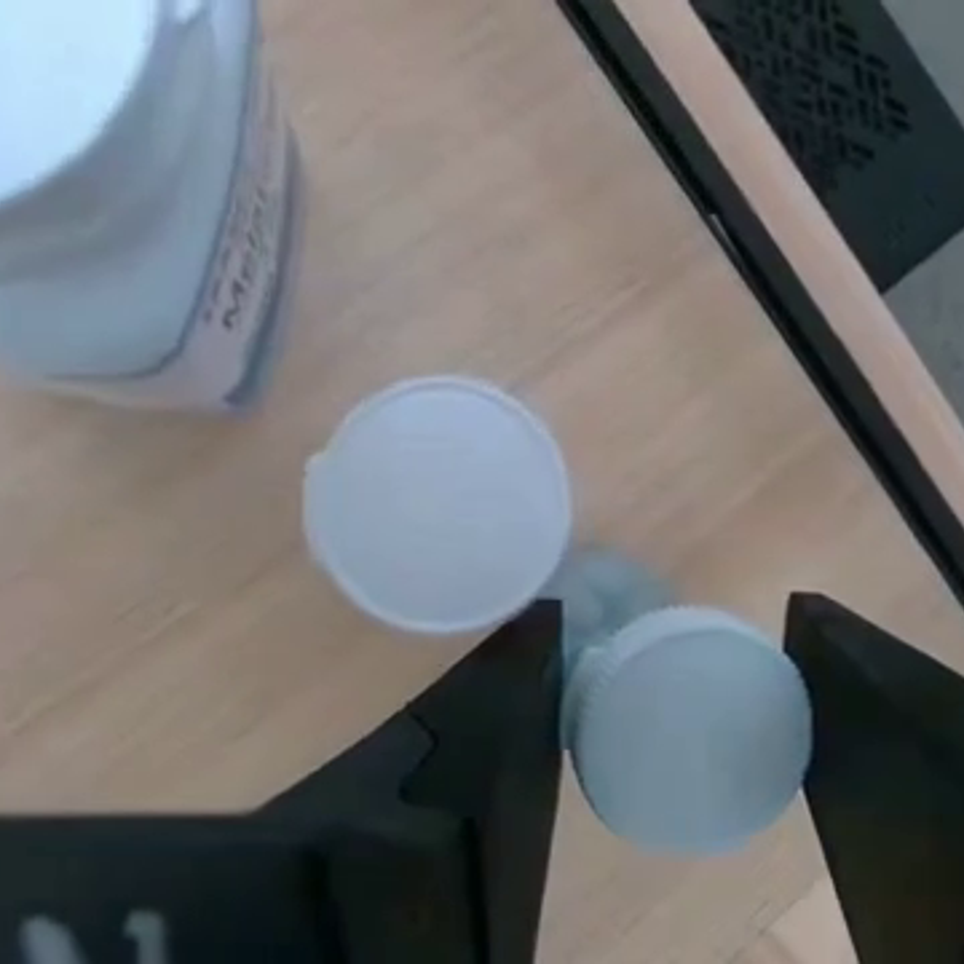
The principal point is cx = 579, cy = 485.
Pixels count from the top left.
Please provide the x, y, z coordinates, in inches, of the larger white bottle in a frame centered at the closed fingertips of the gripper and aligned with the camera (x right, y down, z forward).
(-2.0, -1.6, -1.9)
